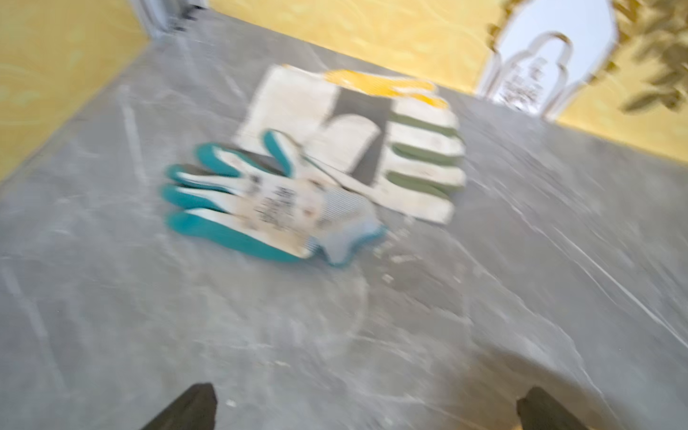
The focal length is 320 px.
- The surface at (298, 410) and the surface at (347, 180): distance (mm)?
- Close to 205 mm.
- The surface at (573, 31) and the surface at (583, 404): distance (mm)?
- Close to 382 mm.
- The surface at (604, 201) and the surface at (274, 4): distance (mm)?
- Close to 503 mm.
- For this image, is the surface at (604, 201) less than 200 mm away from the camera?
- no
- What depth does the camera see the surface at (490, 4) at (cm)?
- Roughly 38.0 cm.
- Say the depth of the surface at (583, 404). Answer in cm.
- It's roughly 25.3 cm from the lens.
